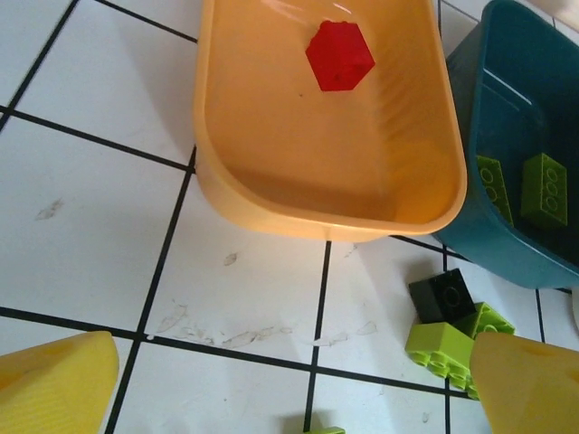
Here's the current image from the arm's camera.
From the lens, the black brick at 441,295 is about 23 centimetres away.
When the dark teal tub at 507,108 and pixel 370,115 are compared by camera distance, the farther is the dark teal tub at 507,108.
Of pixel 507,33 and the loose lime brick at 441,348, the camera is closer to the loose lime brick at 441,348.
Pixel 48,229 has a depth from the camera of 18 centimetres.
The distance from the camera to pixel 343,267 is 24 centimetres.
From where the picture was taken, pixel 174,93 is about 23 centimetres away.
